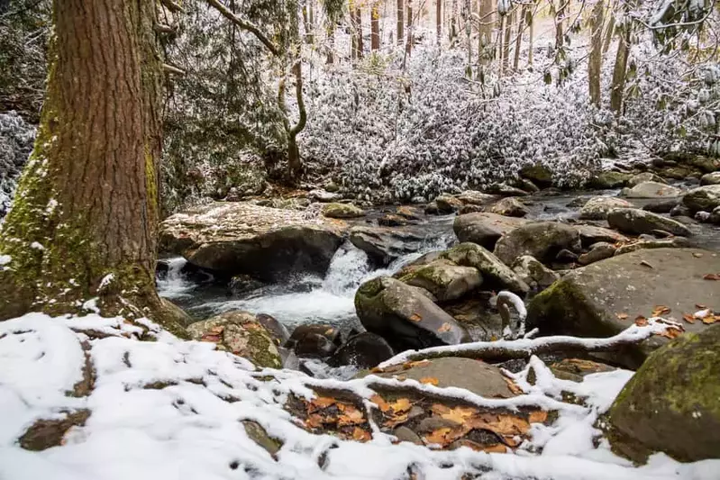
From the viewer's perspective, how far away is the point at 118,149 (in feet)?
7.82

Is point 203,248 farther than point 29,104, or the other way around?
point 29,104

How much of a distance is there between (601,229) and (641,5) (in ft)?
14.5

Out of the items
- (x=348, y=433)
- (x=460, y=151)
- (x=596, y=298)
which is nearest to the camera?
(x=348, y=433)

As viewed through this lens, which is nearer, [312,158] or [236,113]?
[236,113]

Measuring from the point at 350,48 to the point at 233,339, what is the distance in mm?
11645

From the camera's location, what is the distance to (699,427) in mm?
1293

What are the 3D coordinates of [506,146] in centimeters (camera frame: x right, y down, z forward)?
(439, -280, 1214)

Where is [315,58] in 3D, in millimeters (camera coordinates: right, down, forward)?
(-1235, -5064, 11352)

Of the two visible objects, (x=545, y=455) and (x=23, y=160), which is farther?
(x=23, y=160)

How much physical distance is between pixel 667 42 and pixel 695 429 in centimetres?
246

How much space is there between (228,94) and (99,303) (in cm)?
597

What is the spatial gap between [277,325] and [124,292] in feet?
8.76

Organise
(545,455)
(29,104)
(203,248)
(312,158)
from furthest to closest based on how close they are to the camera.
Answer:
(312,158)
(29,104)
(203,248)
(545,455)

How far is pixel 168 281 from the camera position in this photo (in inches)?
280

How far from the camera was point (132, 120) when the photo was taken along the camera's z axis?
244 centimetres

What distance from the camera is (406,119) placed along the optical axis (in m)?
13.1

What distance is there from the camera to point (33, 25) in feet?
22.7

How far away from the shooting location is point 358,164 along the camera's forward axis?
41.1 feet

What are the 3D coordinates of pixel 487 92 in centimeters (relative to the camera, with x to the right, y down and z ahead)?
(331, -385, 1058)

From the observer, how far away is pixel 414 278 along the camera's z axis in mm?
5375

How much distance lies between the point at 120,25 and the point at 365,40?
24428 mm

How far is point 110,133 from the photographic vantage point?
237 cm
